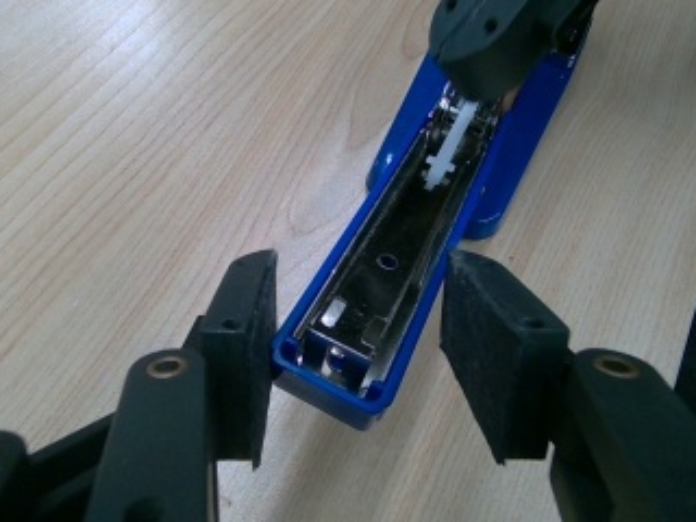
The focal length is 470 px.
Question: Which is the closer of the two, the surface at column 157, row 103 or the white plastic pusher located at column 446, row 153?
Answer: the white plastic pusher located at column 446, row 153

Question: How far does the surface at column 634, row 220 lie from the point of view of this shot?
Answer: approx. 17.6 cm

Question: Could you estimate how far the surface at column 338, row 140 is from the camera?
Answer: approx. 18.7 cm

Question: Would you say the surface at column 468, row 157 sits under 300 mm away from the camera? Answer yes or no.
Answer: yes

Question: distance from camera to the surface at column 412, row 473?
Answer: approx. 13.6 cm

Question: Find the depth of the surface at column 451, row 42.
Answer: approx. 10.8 cm

